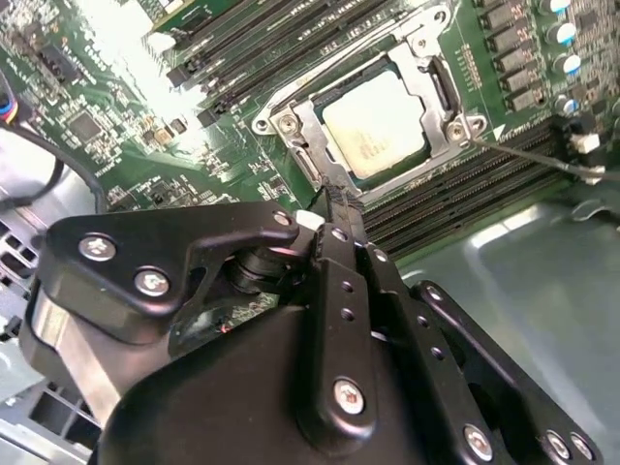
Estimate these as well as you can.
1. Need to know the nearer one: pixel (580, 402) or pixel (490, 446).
pixel (490, 446)
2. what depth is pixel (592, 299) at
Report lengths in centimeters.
16.7
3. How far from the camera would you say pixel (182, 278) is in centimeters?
7.4
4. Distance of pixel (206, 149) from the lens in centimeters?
19.5
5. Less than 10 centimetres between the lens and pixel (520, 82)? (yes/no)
No.
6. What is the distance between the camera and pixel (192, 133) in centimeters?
19.1
